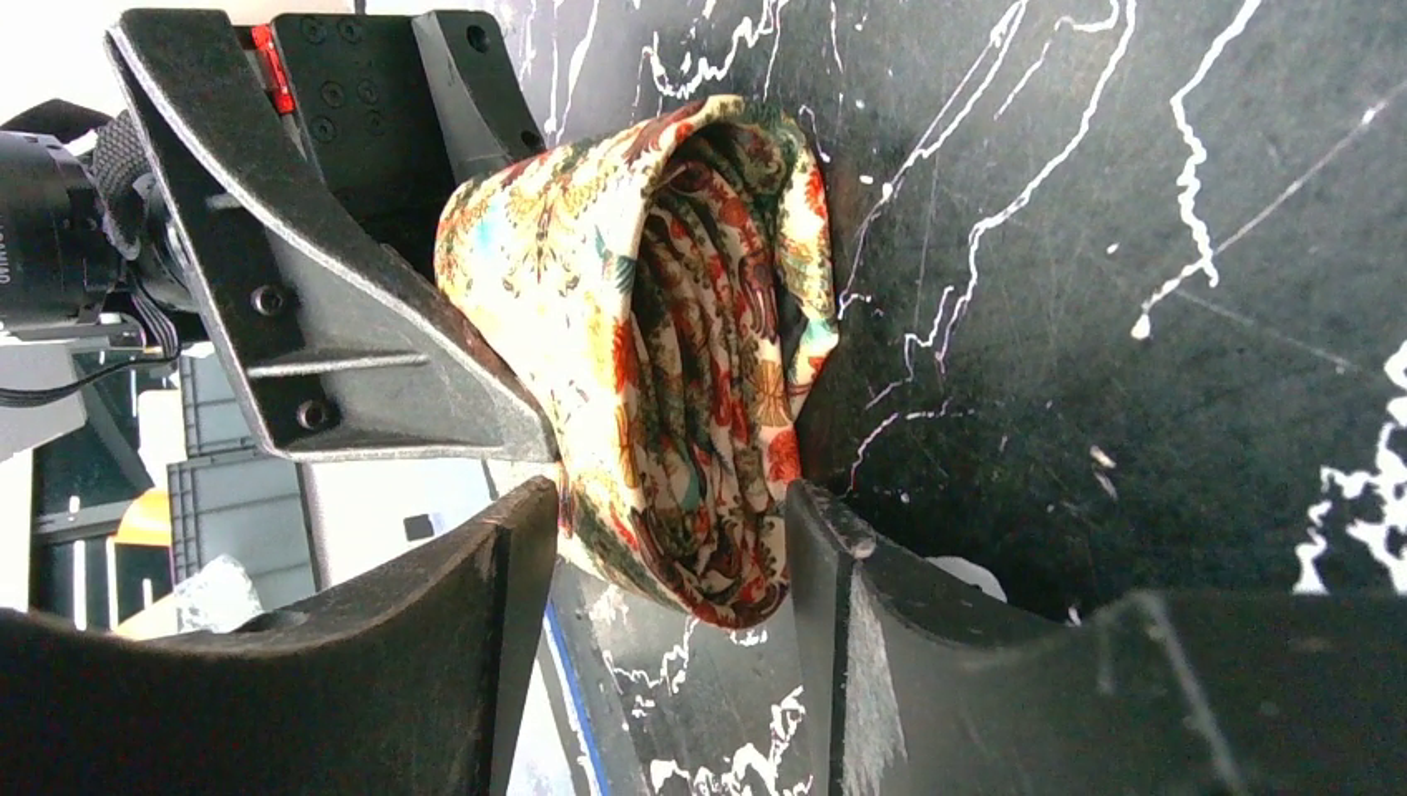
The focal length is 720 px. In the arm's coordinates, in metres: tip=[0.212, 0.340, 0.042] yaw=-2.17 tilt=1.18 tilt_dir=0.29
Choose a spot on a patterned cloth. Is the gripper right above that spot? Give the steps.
Patterned cloth: at (618, 249)
Going straight down, the gripper lands at: (776, 468)
Offset right in the picture ≈ 0.017 m (measured parallel to the ground, though from here the point appears left of the landing spot)
Offset up in the picture ≈ 0.049 m
Picture right, in the arm's axes = (cos(yaw), sin(yaw)) = (cos(-2.17), sin(-2.17)) = (-0.564, -0.826)
Picture up, in the arm's axes = (-sin(yaw), cos(yaw)) = (0.826, -0.564)
Move = offset right * picture right + offset up * picture up = 0.017 * (-0.564, -0.826) + 0.049 * (0.826, -0.564) = (0.031, -0.042) m
Goal = tip + move = (0.212, 0.340) + (0.031, -0.042) = (0.243, 0.298) m
Distance to move = sqrt(0.031^2 + (-0.042)^2) = 0.052 m
Lined up (within 0.02 m)? 0.052 >= 0.02, so no
